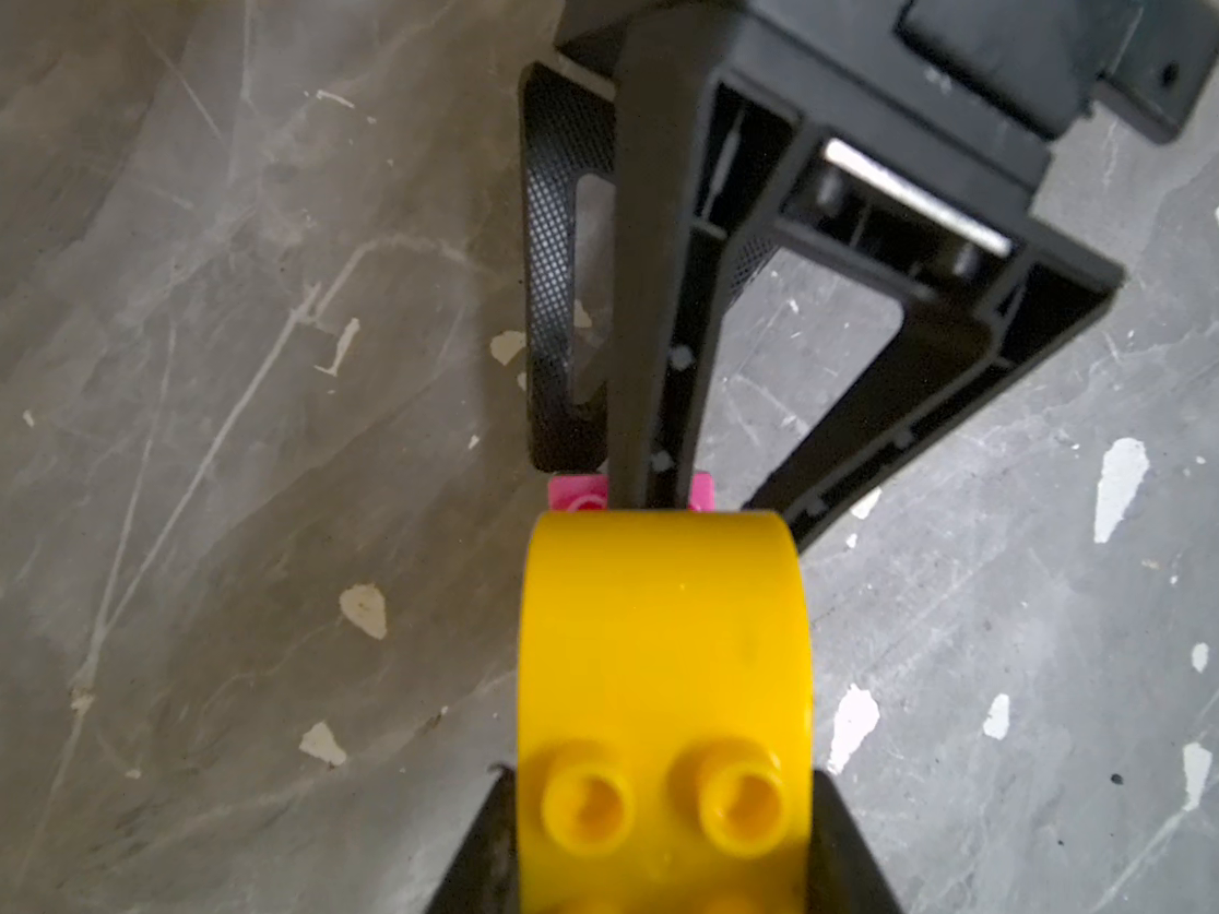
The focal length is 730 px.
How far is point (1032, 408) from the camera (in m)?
0.189
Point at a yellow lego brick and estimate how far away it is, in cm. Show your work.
Position in the image: (665, 669)
Endpoints: (519, 786), (811, 786)
Span in the image = 811 − 519 = 292 px
Physical span ≈ 3.1 cm
Depth = focal length × physical span ÷ span in the image = 730 × 3.1 ÷ 292 = 7.8 cm
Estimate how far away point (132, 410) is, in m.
0.168
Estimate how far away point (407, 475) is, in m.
0.173
